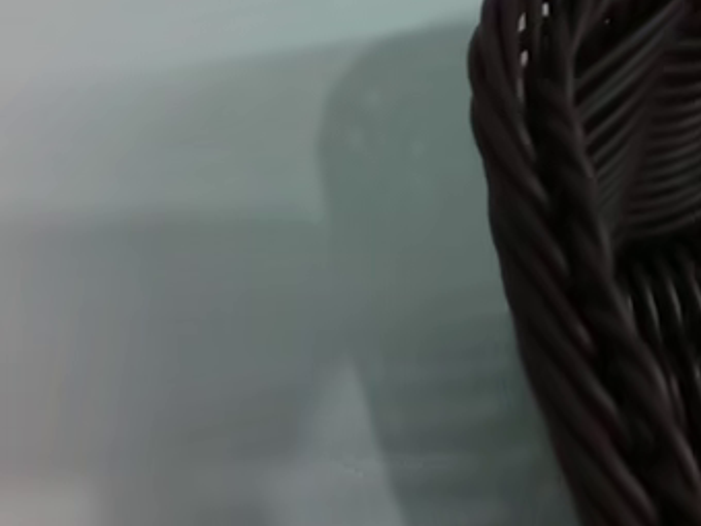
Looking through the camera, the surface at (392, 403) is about 300 millimetres away.
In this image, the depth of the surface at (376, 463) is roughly 294 millimetres.
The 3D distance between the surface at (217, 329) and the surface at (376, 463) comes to 49 millimetres.
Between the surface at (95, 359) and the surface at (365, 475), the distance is 67 millimetres.
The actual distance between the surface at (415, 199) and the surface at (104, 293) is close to 81 millimetres.
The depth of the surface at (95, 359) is 293 millimetres.
